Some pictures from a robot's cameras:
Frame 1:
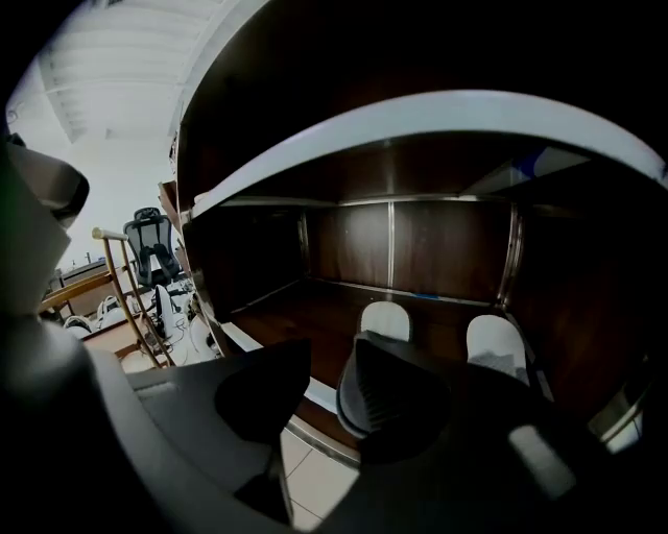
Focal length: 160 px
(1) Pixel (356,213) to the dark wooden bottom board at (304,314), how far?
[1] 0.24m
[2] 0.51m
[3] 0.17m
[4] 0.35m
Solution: [4] 0.35m
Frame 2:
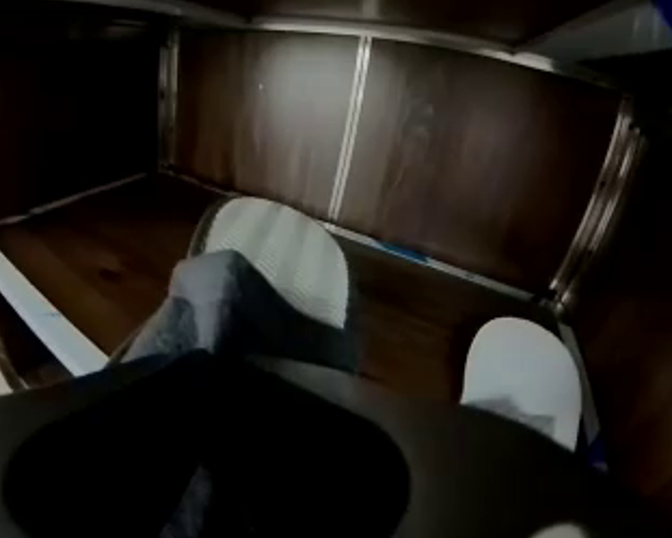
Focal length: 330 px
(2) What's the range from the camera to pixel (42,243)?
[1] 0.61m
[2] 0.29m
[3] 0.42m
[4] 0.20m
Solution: [2] 0.29m
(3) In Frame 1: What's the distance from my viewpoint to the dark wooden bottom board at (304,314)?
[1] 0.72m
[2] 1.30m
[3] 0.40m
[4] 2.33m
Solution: [3] 0.40m
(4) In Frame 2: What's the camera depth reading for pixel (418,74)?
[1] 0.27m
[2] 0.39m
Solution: [2] 0.39m
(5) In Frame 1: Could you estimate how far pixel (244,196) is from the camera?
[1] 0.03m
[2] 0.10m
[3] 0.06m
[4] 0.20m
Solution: [4] 0.20m
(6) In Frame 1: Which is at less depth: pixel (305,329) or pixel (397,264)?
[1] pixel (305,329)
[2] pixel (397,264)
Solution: [1] pixel (305,329)
